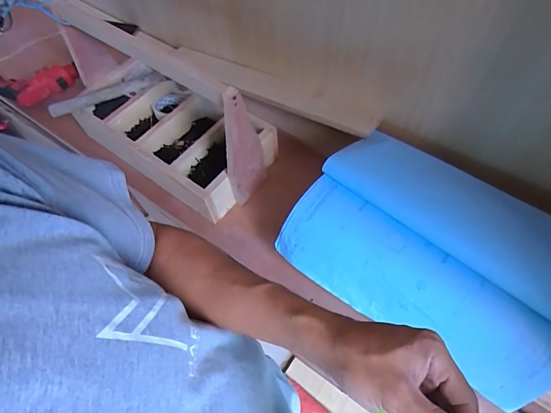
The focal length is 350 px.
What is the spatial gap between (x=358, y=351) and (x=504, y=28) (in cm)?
54.3

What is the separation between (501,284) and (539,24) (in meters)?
0.396

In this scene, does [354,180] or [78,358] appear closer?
[78,358]

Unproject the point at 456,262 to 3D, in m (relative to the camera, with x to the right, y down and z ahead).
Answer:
(0.313, 0.097, 0.597)

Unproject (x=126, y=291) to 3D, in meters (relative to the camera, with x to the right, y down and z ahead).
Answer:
(-0.096, 0.055, 0.234)

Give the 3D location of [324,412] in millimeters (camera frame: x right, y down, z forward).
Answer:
(160, 661, 1129)

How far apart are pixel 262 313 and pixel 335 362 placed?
7.4 cm

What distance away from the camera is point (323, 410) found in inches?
44.53

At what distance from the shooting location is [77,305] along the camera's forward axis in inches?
7.83

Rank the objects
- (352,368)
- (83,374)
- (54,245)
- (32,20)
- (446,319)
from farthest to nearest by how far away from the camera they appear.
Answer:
(32,20) > (446,319) > (352,368) > (54,245) > (83,374)

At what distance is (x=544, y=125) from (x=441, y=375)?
0.547m

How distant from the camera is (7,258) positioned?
0.187m

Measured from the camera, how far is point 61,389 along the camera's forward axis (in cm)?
17.2

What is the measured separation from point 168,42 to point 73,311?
1.067 metres

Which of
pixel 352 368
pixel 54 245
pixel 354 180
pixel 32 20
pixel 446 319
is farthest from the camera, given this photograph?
pixel 32 20

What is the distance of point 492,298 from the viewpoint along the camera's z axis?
566 mm

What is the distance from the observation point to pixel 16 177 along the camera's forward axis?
21.8cm

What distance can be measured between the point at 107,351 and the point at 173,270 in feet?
0.502

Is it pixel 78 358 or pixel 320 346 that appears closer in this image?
pixel 78 358

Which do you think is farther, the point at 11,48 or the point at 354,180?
the point at 11,48

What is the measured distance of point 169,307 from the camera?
0.260m

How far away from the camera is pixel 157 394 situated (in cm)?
21.9

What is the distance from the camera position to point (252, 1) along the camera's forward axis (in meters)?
0.810
